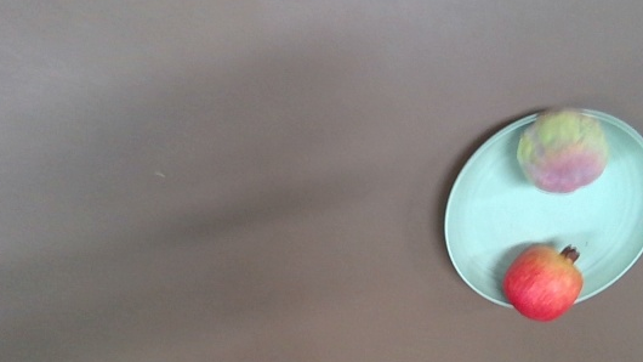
Query: check: width of the red fruit seen at (542, 282) < 4cm? Reply YES or NO.
Result: NO
Query: please estimate depth for the pale mint green round plate seen at (499, 213)
In cm, please.
Result: 49.9cm
